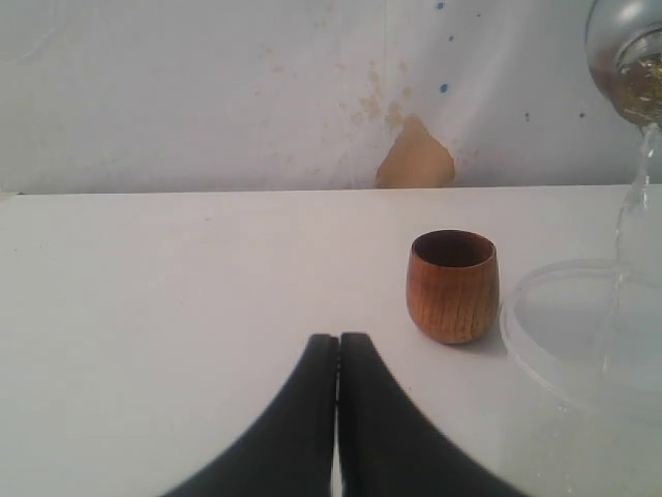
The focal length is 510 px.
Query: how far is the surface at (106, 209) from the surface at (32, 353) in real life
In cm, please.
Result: 28.6 cm
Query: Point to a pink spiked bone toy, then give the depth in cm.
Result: Can't see any pink spiked bone toy
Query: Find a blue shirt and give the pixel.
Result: Not in the image
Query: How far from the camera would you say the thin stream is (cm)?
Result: 61.0 cm
